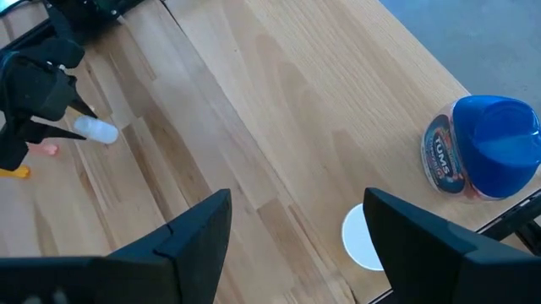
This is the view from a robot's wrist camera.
Input: What's the camera depth reading for the blue bottle seen at x=484, y=147, in millimetres? A rough figure will do.
Output: 165 millimeters.
Input: What's the camera depth reading for point x=462, y=234, in millimetres? A rough figure will do.
Output: 67 millimeters.
Input: What's the camera depth reading for point x=463, y=160, in millimetres? A rough figure will do.
Output: 179 millimeters.
Input: What's the camera depth reading for point x=252, y=110, in millimetres? A rough figure will do.
Output: 288 millimeters.
Input: What's the camera depth reading for point x=223, y=44, in millimetres? A rough figure will do.
Output: 312 millimeters.
Input: What's the camera depth reading for point x=128, y=26, in millimetres? A rough figure will do.
Output: 532 millimeters.
Input: Find the distance between point x=265, y=83 and the camera. I need it in millimetres. A rough figure will do.
Output: 293 millimeters.
